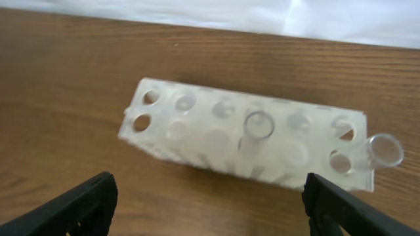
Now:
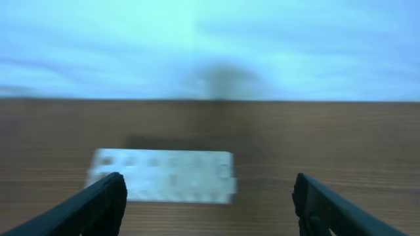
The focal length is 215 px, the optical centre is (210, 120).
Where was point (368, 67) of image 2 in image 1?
out of view
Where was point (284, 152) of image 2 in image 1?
out of view
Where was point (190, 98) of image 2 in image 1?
[272, 31]
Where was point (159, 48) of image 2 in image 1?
out of view
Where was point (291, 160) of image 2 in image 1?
out of view
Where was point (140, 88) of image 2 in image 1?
[203, 8]
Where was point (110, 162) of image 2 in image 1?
[154, 99]
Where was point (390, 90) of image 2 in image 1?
out of view
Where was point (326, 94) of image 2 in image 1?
out of view
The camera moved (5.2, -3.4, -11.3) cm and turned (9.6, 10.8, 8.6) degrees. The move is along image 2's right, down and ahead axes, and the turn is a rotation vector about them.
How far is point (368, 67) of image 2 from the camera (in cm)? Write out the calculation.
Match in image 1: out of view, so can't triangulate
Estimated depth ≈ 35.2 cm
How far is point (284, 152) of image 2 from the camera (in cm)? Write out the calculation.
Match in image 1: out of view, so can't triangulate
Estimated depth ≈ 37.9 cm
